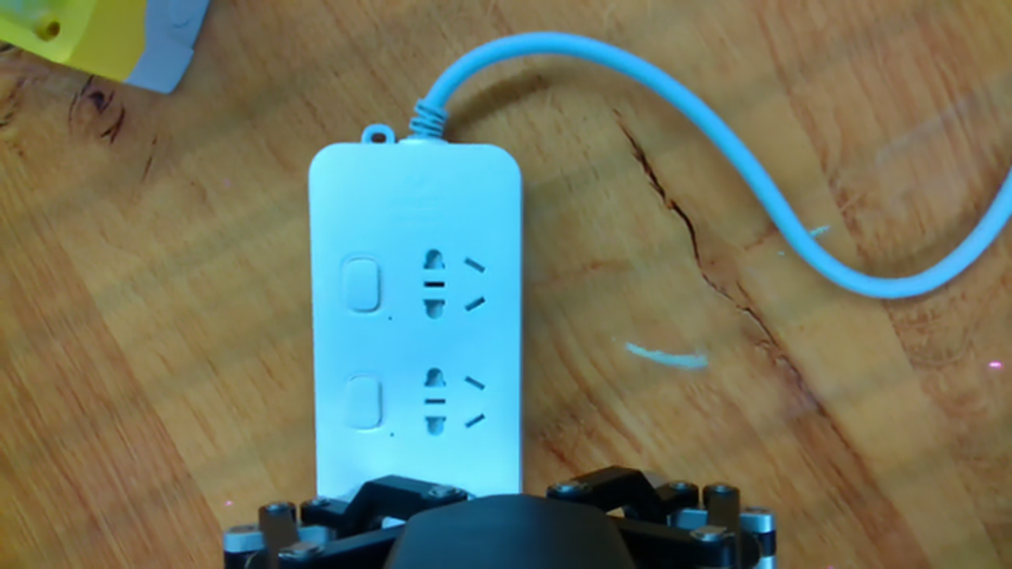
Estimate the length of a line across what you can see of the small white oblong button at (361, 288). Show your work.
True size ≈ 1.9 cm
Edges: (361, 258), (361, 312)
Size in the image = 312 − 258 = 54 px
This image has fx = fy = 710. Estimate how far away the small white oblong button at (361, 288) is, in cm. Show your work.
Distance from the camera = focal length × true size ÷ size in the image = 710 × 1.9 ÷ 54 = 25.0 cm
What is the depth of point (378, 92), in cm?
27.2
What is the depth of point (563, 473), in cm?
28.8
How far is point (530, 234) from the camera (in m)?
0.277
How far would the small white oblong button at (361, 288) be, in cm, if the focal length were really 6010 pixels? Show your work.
Distance from the camera = focal length × true size ÷ size in the image = 6010 × 1.9 ÷ 54 = 211.5 cm
